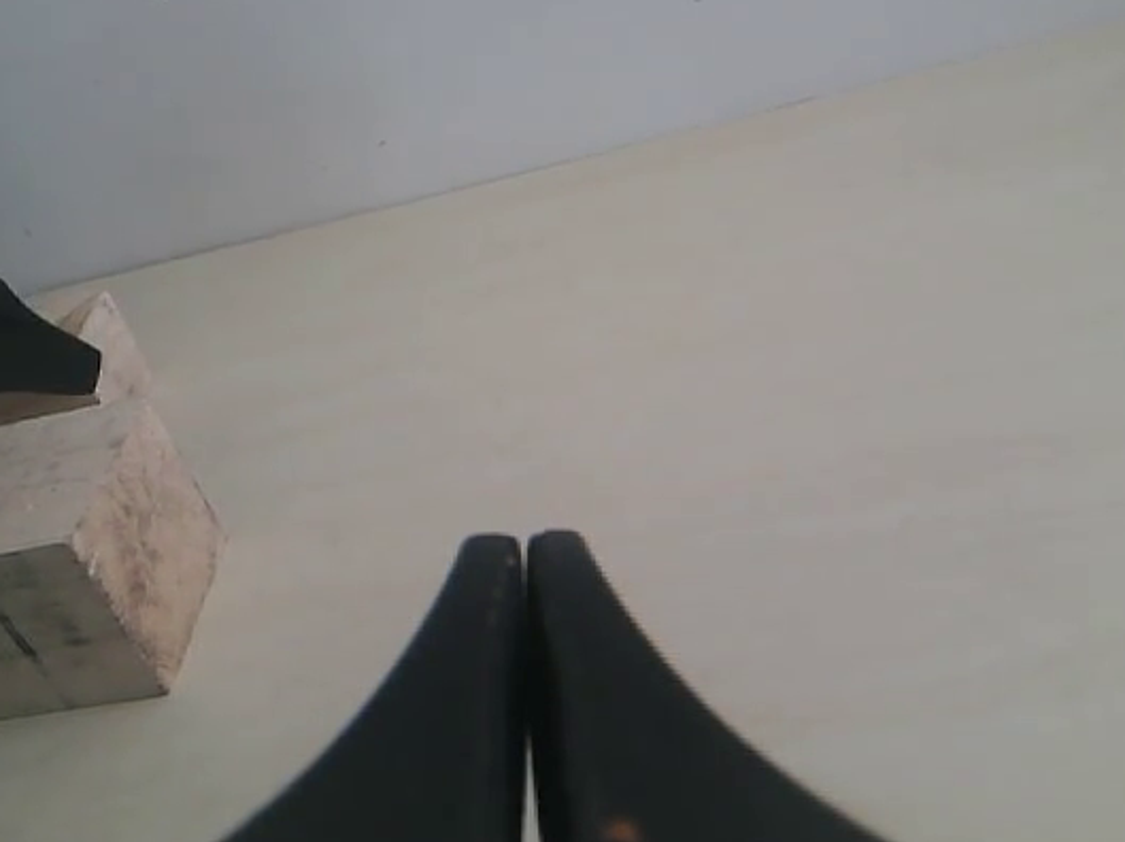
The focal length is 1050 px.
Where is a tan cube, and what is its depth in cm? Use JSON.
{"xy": [49, 568], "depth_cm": 34.9}
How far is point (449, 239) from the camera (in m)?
0.625
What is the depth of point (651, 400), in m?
0.453
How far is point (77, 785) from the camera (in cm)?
35.9
